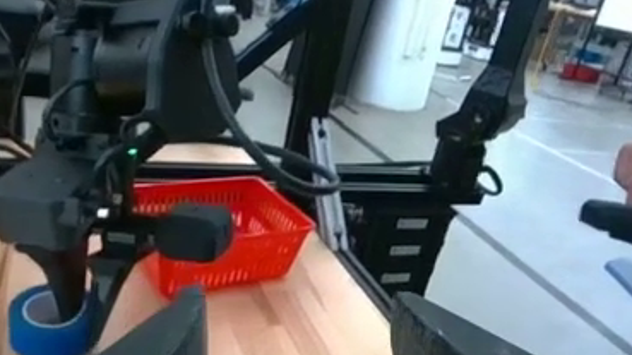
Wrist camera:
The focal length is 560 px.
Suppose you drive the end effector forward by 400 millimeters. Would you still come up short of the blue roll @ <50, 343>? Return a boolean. false
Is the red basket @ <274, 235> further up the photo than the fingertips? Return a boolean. true
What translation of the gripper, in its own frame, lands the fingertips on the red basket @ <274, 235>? right: 9 millimeters, down: 123 millimeters, forward: 349 millimeters
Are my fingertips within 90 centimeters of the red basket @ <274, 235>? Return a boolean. true
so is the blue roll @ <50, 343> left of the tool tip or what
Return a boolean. true
